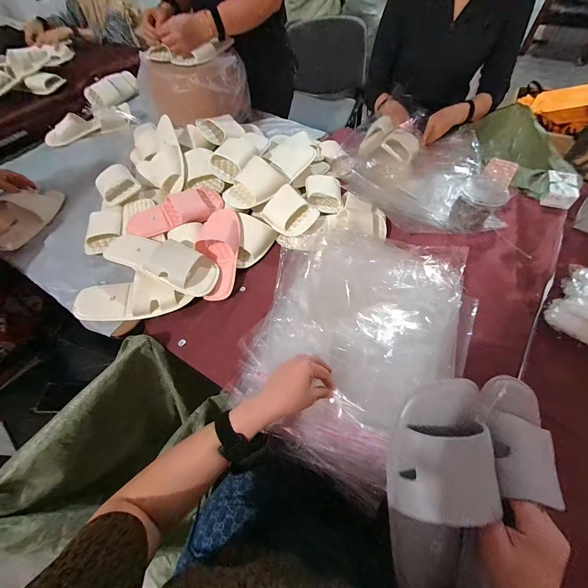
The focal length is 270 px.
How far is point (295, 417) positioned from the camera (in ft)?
1.473

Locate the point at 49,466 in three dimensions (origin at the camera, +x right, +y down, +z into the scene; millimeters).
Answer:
(-473, 333, 527)

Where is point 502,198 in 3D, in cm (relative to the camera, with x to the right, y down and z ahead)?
(52.4, -24.1, 68.5)

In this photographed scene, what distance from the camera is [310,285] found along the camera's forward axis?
57.1cm

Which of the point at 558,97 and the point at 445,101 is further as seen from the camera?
the point at 558,97

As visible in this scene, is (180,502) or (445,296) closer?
(180,502)

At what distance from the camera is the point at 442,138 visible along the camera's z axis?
0.909m

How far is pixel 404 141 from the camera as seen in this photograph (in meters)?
0.795

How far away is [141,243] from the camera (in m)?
0.643

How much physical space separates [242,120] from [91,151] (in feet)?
2.098

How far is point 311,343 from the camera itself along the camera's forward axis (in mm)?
534

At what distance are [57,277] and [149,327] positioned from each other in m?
0.345

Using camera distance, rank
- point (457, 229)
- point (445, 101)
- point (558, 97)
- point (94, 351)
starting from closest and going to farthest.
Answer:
point (457, 229) < point (94, 351) < point (445, 101) < point (558, 97)

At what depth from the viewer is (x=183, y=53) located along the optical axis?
87.1 cm

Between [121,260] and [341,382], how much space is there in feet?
1.836

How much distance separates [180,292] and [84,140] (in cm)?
97.4

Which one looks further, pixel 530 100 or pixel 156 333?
pixel 530 100

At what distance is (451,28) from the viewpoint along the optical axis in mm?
848

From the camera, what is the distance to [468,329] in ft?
1.824

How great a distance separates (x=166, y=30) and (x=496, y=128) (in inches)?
51.20

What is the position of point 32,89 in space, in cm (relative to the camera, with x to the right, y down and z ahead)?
(-101.8, -79.7, 106.0)

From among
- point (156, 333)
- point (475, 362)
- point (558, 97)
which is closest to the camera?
point (475, 362)

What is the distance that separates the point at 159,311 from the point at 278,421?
37.2cm
